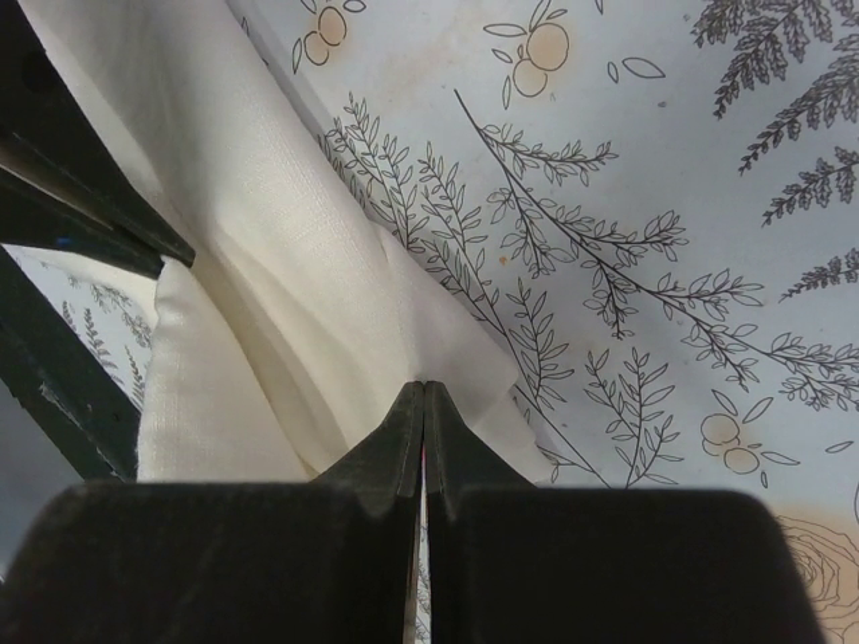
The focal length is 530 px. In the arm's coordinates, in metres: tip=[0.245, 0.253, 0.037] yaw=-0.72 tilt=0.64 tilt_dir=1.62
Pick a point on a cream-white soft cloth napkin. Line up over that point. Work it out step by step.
Cream-white soft cloth napkin: at (297, 328)
Spot straight below the gripper: (460, 360)
Offset right in the image ≈ -0.052 m
Offset up in the image ≈ 0.006 m
Image right, in the arm's axes = (cos(yaw), sin(yaw)) = (cos(-0.72), sin(-0.72)) = (0.752, -0.659)
Image up, in the arm's axes = (-sin(yaw), cos(yaw)) = (0.659, 0.752)
Move = offset right × image right + offset up × image up = -0.052 × (0.752, -0.659) + 0.006 × (0.659, 0.752) = (-0.035, 0.039) m
Target = tip + move = (0.245, 0.253) + (-0.035, 0.039) = (0.210, 0.292) m
Length of the move = √((-0.035)² + 0.039²) = 0.052 m
Lined up to begin with (within 0.02 m)? 0.052 ≥ 0.02, so no
